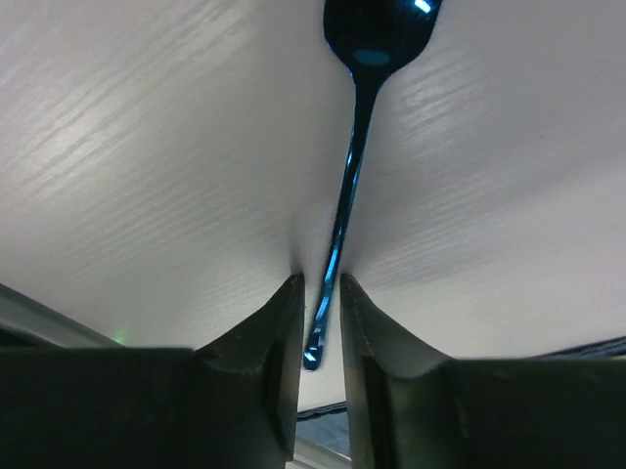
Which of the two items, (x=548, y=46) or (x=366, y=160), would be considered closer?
(x=548, y=46)

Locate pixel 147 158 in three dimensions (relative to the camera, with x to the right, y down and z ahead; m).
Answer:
(-0.048, -0.022, 0.107)

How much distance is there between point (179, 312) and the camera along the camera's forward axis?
16.5 cm

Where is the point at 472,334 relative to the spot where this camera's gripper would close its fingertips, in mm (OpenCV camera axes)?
(67, 25, 18)

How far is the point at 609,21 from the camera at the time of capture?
7.7 cm

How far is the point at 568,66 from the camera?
84mm

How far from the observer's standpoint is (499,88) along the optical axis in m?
0.088

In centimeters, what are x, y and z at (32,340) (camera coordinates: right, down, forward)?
(-13.4, 4.9, 17.7)

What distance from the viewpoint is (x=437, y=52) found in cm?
8.3

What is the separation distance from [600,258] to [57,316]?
222mm

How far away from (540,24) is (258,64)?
6.0cm

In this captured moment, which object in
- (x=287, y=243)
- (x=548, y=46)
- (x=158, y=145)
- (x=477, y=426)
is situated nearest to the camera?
(x=477, y=426)

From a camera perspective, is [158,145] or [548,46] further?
[158,145]

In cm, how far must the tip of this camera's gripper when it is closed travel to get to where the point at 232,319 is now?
4.6

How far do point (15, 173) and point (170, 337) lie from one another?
98mm

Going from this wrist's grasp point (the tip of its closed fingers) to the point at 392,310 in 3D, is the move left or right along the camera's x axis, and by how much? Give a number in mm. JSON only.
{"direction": "right", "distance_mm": 29}

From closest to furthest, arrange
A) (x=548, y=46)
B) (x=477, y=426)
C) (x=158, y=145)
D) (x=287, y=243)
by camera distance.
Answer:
(x=477, y=426) < (x=548, y=46) < (x=158, y=145) < (x=287, y=243)

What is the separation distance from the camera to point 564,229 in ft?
0.390

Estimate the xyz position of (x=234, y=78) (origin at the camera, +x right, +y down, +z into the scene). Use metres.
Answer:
(-0.020, -0.037, 0.089)

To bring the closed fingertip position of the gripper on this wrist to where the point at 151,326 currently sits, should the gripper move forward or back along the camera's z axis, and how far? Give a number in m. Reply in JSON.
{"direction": "forward", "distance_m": 0.026}

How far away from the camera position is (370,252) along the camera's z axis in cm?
13.1

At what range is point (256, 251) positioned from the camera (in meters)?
0.133

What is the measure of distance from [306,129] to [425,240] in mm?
55

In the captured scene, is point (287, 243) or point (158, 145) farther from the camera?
point (287, 243)

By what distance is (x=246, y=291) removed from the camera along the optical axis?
15.1 cm

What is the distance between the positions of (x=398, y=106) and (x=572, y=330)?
0.437ft

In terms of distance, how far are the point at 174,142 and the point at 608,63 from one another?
105mm
